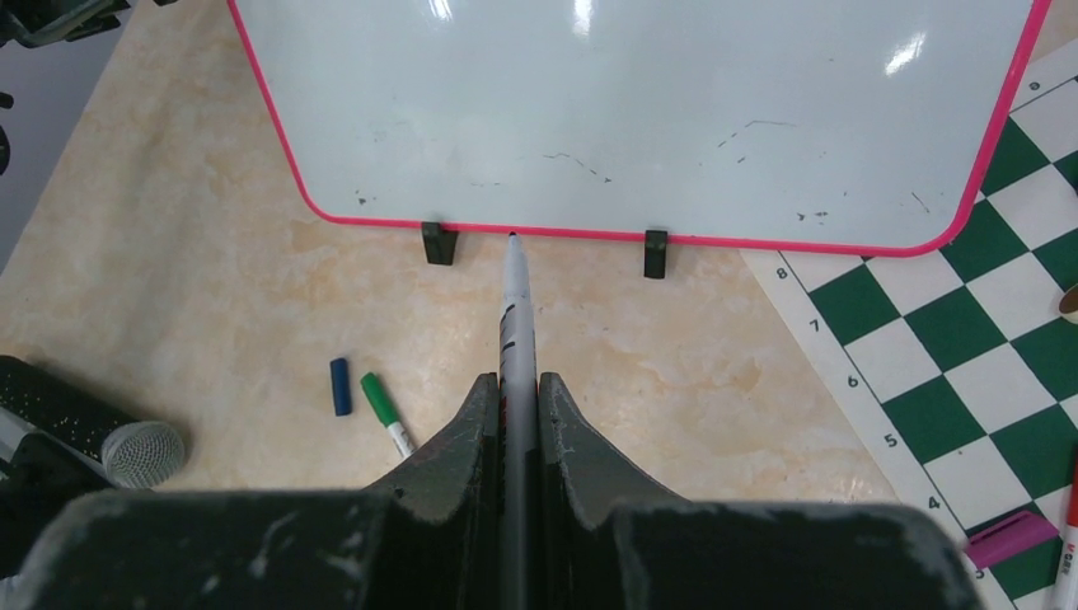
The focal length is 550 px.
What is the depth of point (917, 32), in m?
0.24
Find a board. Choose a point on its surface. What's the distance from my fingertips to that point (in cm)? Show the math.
Where the fingertips would meet: pixel (524, 384), depth ≈ 14.9 cm
Board: pixel (727, 123), depth ≈ 28.6 cm
Ahead = object depth − fingertip depth = 28.6 − 14.9 = 13.7 cm
Right of the fingertips ≈ 10.2 cm
Down from the fingertips ≈ -11.7 cm
Total distance = √(ahead² + right² + down²) = √(13.7² + 10.2² + (-11.7)²) = 20.7 cm
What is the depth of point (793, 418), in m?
0.32
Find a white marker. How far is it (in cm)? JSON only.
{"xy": [518, 291], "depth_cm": 16.1}
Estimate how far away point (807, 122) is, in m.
0.27
